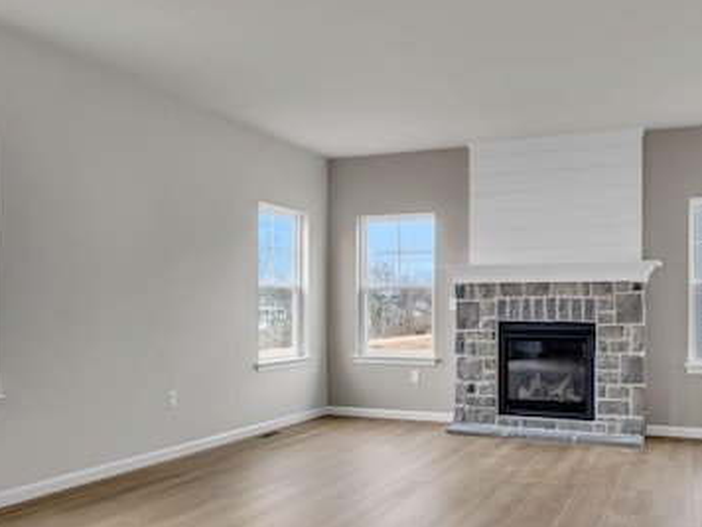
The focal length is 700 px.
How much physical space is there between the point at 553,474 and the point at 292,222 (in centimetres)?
365

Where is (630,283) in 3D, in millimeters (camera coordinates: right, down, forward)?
(2485, 173, 6019)

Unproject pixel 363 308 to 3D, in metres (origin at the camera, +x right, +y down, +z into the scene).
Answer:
(0.15, 0.48, 7.39)

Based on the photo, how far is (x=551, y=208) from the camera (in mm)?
6427

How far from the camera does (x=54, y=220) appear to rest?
457 centimetres

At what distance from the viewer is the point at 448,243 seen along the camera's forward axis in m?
6.97

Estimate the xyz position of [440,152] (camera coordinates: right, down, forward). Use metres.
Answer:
(0.91, -1.11, 7.04)

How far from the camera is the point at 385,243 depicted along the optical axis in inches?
290

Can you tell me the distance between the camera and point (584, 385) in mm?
6205

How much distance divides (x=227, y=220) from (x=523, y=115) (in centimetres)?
262

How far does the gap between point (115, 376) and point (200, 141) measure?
1.96 meters

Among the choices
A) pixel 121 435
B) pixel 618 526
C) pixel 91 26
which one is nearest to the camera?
pixel 618 526

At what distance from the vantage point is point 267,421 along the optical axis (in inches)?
256

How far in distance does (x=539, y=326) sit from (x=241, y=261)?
2778mm

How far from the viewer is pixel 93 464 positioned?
15.7 ft

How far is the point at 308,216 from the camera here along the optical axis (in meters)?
7.23

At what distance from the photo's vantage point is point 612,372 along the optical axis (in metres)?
6.02

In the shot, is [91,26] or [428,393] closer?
[91,26]

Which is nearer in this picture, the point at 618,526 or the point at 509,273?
the point at 618,526

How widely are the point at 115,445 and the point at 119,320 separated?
2.77 feet

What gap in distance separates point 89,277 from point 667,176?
474 centimetres

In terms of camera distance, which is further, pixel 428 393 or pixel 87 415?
pixel 428 393

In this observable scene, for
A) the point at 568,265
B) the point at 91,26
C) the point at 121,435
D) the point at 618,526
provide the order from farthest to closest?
the point at 568,265 → the point at 121,435 → the point at 91,26 → the point at 618,526
